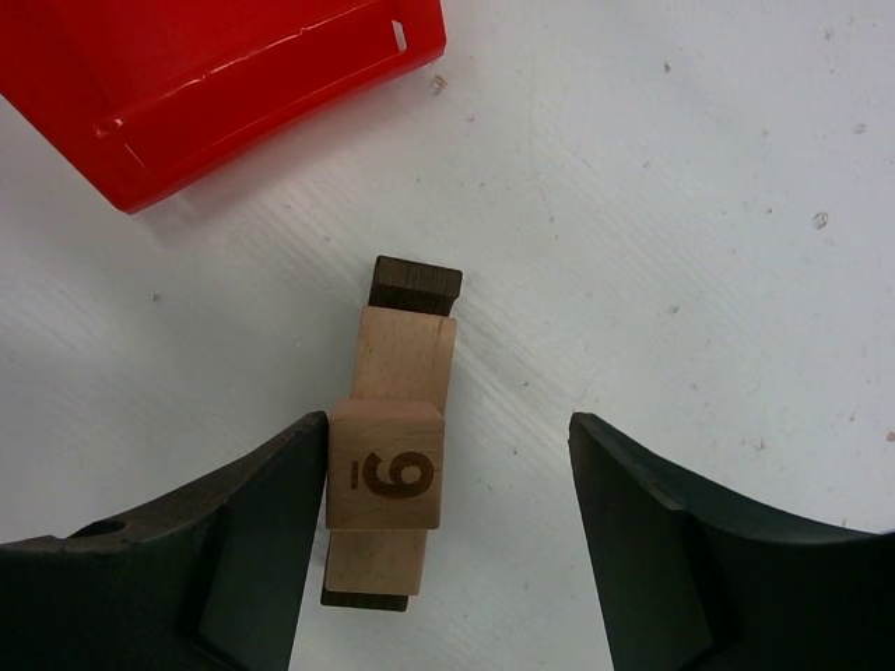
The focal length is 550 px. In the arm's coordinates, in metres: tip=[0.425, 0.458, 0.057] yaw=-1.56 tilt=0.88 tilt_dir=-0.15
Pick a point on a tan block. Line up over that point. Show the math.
Tan block: at (386, 443)
Where the gripper would land: (437, 398)
Offset right in the image ≈ -0.018 m
Offset up in the image ≈ -0.007 m
Image right, in the arm's axes = (cos(yaw), sin(yaw)) = (cos(-1.56), sin(-1.56)) = (0.011, -1.000)
Image up, in the arm's axes = (-sin(yaw), cos(yaw)) = (1.000, 0.011)
Move = offset right · image right + offset up · image up = -0.018 · (0.011, -1.000) + (-0.007) · (1.000, 0.011) = (-0.007, 0.018) m
New position = tip + move = (0.425, 0.458) + (-0.007, 0.018) = (0.418, 0.476) m
Length of the move = √((-0.007)² + 0.018²) = 0.019 m
Lined up already (within 0.02 m)? 0.019 < 0.02, so yes
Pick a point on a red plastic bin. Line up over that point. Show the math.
Red plastic bin: at (141, 77)
Where the gripper would land: (437, 398)
Offset right in the image ≈ -0.095 m
Offset up in the image ≈ 0.105 m
Image right, in the arm's axes = (cos(yaw), sin(yaw)) = (cos(-1.56), sin(-1.56)) = (0.011, -1.000)
Image up, in the arm's axes = (-sin(yaw), cos(yaw)) = (1.000, 0.011)
Move = offset right · image right + offset up · image up = -0.095 · (0.011, -1.000) + 0.105 · (1.000, 0.011) = (0.104, 0.096) m
New position = tip + move = (0.425, 0.458) + (0.104, 0.096) = (0.529, 0.554) m
Length of the move = √(0.104² + 0.096²) = 0.142 m
Lined up already (within 0.02 m)? 0.142 ≥ 0.02, so no
